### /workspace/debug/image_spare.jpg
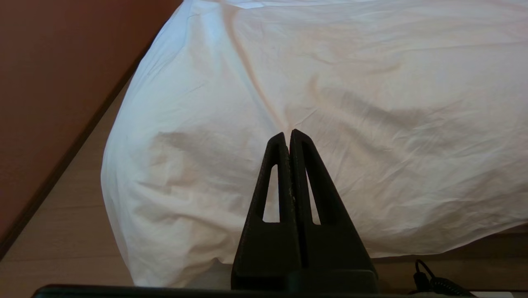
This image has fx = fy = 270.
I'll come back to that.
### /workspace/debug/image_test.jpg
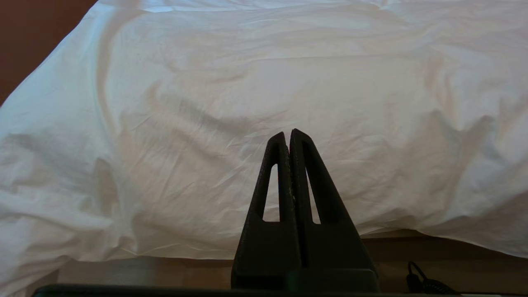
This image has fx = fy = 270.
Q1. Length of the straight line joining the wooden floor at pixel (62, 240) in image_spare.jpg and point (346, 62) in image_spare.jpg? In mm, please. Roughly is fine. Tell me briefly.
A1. roughly 1061 mm

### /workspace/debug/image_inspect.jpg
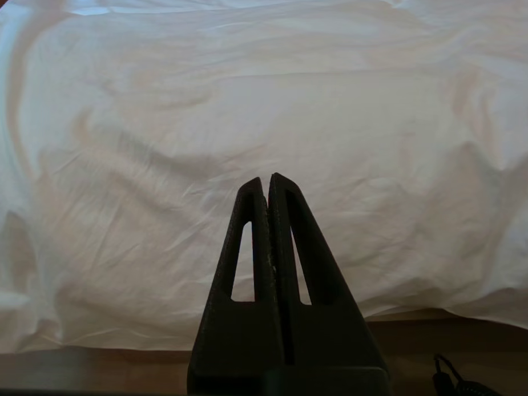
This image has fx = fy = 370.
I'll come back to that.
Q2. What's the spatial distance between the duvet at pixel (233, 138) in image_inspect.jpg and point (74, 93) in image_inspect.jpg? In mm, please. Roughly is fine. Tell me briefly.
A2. Close to 186 mm.

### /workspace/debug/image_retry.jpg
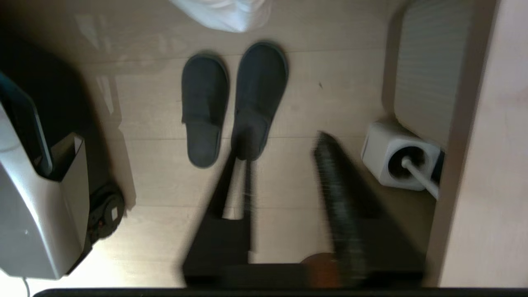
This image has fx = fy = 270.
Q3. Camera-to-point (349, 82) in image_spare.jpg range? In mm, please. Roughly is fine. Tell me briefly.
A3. Approximately 358 mm.

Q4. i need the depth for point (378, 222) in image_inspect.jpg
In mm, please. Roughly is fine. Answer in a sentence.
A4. The camera is 352 mm from point (378, 222) in image_inspect.jpg.

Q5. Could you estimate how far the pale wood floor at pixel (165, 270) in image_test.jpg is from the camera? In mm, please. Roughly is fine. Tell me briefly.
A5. 793 mm.

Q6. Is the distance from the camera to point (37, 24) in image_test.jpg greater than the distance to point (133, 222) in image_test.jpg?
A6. yep

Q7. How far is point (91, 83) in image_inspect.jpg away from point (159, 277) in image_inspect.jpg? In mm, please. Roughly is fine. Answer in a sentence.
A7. They're about 228 mm apart.

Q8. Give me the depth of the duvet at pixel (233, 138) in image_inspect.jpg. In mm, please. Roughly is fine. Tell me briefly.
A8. 361 mm or so.

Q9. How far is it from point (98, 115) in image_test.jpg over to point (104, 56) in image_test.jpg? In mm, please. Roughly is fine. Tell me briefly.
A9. Close to 120 mm.

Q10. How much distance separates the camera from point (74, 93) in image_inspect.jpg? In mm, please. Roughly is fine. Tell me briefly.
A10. 391 mm.

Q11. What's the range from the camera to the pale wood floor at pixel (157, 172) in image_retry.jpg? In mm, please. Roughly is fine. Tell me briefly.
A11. Roughly 773 mm.

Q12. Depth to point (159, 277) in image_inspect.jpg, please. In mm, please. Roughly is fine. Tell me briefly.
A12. Roughly 363 mm from the viewpoint.

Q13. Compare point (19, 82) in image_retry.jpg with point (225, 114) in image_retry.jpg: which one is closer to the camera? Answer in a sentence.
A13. That's point (19, 82) in image_retry.jpg.

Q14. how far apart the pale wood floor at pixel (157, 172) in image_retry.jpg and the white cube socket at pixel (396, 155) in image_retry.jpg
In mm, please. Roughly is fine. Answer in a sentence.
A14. I'd say 633 mm.

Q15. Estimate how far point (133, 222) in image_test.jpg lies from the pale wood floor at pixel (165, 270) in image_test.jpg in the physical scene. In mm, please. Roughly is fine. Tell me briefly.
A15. About 503 mm, straight-line.

